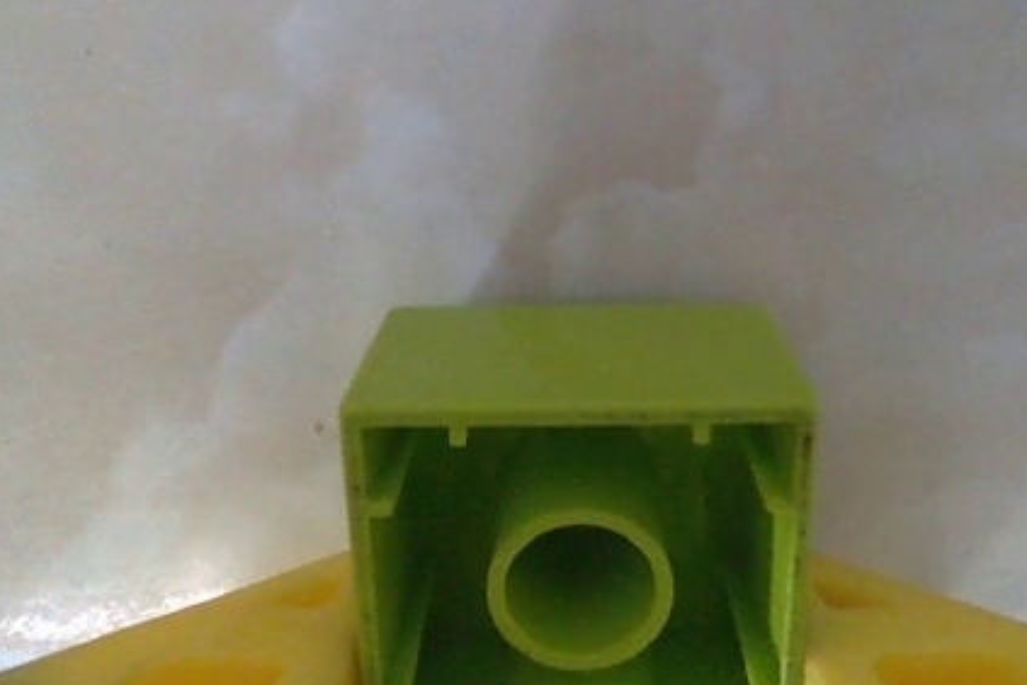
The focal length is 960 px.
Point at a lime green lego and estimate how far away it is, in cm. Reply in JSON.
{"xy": [581, 477], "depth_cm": 7.2}
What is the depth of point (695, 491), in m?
0.081
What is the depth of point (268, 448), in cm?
8.9
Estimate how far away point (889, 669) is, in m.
0.069
